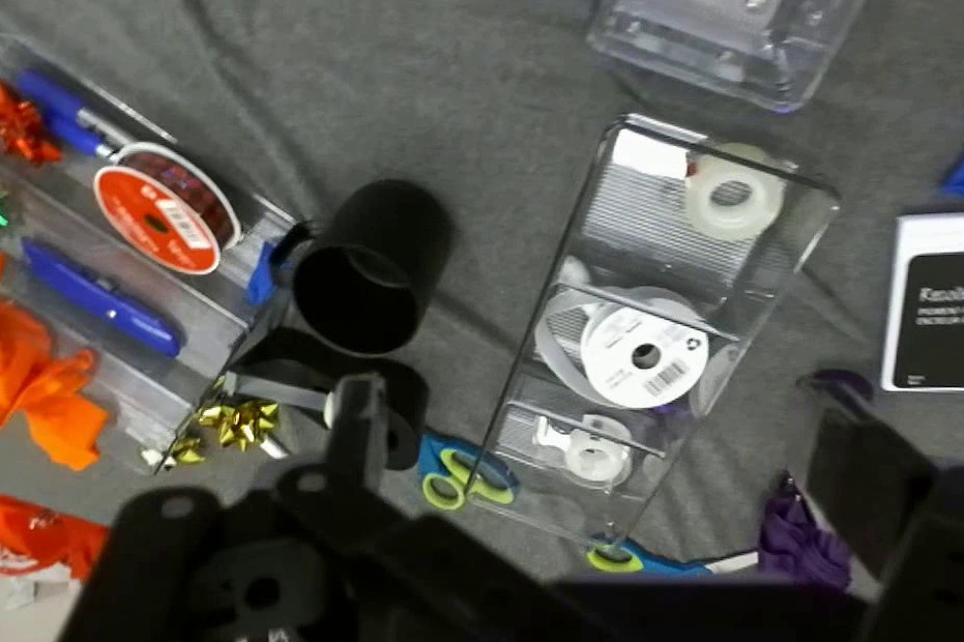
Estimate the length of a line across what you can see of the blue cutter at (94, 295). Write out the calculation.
Real size ≈ 13.6 cm
Edge pixels: (23, 251), (179, 348)
Size in the image = √((179 − 23)² + (348 − 251)²) = 184 px
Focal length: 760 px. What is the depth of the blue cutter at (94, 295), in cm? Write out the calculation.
Distance from the camera = focal length × real size / size in the image = 760 × 13.6 / 184 = 56.2 cm
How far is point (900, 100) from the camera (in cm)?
40.1
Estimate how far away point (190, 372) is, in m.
0.62
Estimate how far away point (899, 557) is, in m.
0.09
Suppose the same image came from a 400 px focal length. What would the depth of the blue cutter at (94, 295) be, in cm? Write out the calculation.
Distance from the camera = focal length × real size / size in the image = 400 × 13.6 / 184 = 29.6 cm
